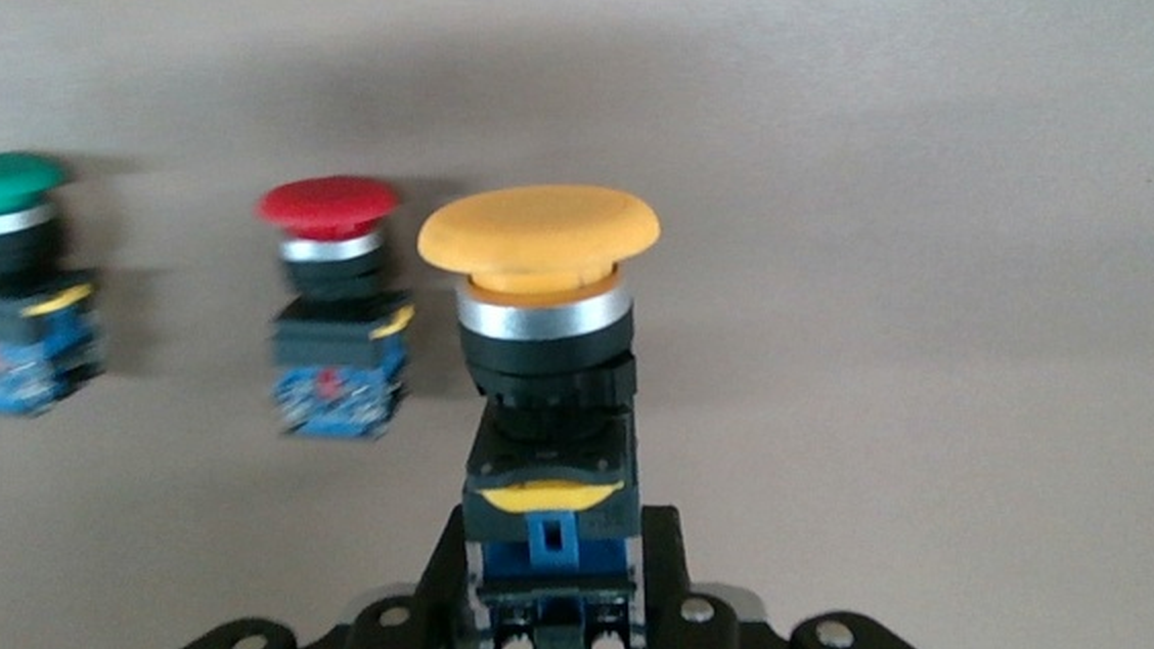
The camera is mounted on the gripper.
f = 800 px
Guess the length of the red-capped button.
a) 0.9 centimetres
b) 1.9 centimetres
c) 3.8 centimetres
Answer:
c
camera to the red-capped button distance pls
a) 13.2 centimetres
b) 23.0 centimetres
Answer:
b
